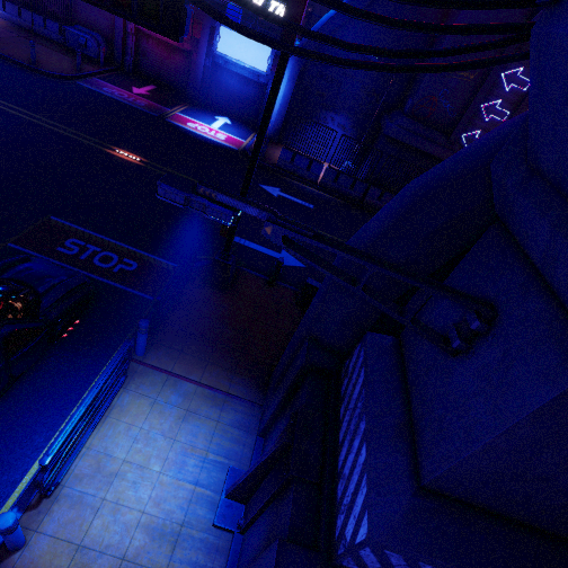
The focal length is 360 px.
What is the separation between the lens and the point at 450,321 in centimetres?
401

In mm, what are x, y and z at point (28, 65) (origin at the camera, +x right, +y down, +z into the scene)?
(-13292, -11263, 19193)

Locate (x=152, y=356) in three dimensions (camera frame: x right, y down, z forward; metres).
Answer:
(-3.11, 1.74, 8.33)

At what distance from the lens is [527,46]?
17.1 metres

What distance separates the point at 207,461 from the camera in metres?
6.92

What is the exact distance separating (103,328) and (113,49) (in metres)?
23.4

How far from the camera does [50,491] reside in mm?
5497

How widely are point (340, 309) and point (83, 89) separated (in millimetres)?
21122

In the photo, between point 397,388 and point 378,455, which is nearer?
point 378,455

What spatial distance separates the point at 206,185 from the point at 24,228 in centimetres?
1001

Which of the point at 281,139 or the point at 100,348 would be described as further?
the point at 281,139

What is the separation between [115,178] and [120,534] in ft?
40.9

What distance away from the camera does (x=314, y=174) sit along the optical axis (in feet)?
67.5

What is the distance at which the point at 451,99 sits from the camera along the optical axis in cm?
1880

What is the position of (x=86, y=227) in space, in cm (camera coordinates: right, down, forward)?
(-625, -176, 1135)

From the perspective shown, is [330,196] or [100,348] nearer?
[100,348]

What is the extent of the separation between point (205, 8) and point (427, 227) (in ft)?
14.6

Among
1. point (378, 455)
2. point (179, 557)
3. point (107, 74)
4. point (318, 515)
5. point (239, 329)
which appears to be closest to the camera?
point (378, 455)

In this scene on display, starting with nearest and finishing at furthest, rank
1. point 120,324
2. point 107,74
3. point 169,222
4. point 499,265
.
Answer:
point 499,265
point 120,324
point 169,222
point 107,74

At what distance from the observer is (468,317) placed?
3.48m

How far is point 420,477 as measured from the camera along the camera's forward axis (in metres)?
3.39

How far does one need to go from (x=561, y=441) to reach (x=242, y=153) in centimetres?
2048

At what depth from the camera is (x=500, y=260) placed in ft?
11.8
